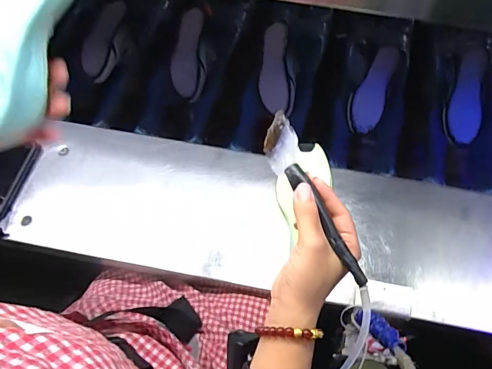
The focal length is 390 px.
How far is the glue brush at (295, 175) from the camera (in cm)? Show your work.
Opposite edges: (264, 139), (367, 280)
Actual span parallel to the image plane ≈ 15.5 cm
Apparent span = √((367 - 264)² + (280 - 139)²) = 175 px
Depth = focal length × actual span / apparent span = 390 × 15.5 / 175 = 34.5 cm
